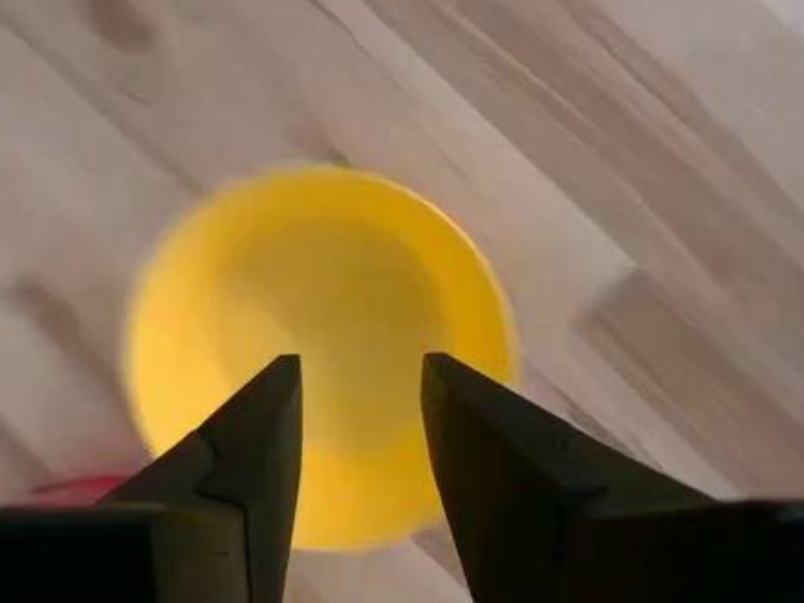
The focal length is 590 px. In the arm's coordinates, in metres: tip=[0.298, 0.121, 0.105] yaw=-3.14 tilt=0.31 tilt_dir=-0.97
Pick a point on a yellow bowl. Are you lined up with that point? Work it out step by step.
Yellow bowl: pixel (321, 339)
Spot straight below the gripper: (399, 295)
Gap right in the image: about -0.030 m
Gap up in the image: about -0.018 m
Image right, in the arm's axes = (cos(yaw), sin(yaw)) = (cos(-3.14), sin(-3.14)) = (-1.000, -0.002)
Image up, in the arm's axes = (-sin(yaw), cos(yaw)) = (0.002, -1.000)
Move = gap right * image right + gap up * image up = -0.030 * (-1.000, -0.002) + (-0.018) * (0.002, -1.000) = (0.030, 0.018) m
New position = tip + move = (0.298, 0.121) + (0.030, 0.018) = (0.328, 0.139) m
Distance to move = sqrt(0.030^2 + 0.018^2) = 0.035 m
Lined up (within 0.02 m)? 0.035 >= 0.02, so no
